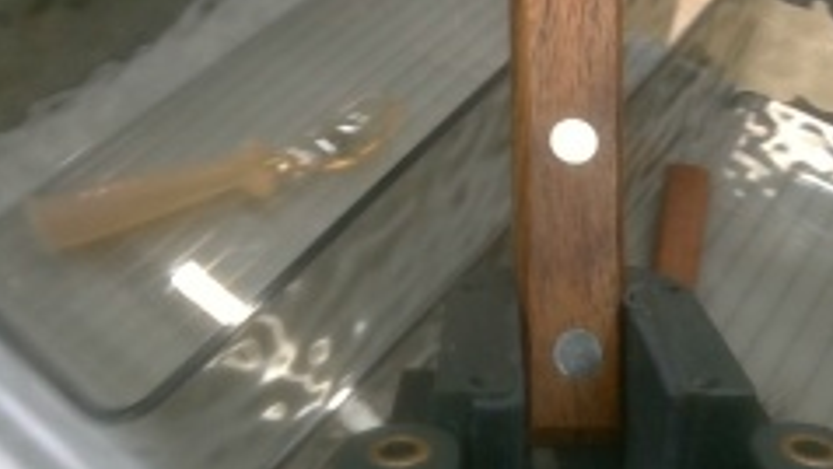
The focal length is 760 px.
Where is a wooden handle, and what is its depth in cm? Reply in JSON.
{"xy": [554, 190], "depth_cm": 8.4}
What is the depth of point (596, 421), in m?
0.09
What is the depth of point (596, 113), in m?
0.08
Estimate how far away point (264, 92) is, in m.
0.31
